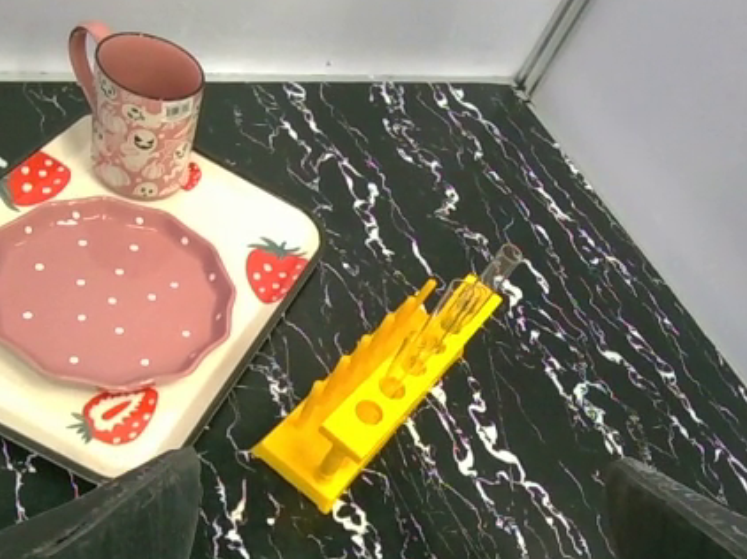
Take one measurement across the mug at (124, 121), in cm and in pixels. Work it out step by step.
True size ≈ 13.5 cm
Edges: (111, 188), (142, 34)
Size in the image = √((142 − 111)² + (188 − 34)²) = 157 px
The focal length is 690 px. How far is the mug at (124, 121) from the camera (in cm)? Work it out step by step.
Distance from the camera = focal length × true size ÷ size in the image = 690 × 13.5 ÷ 157 = 59.3 cm
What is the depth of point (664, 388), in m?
0.799
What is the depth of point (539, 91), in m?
1.097
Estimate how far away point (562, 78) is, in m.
1.060
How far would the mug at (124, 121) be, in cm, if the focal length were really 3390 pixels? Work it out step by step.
Distance from the camera = focal length × true size ÷ size in the image = 3390 × 13.5 ÷ 157 = 291.5 cm
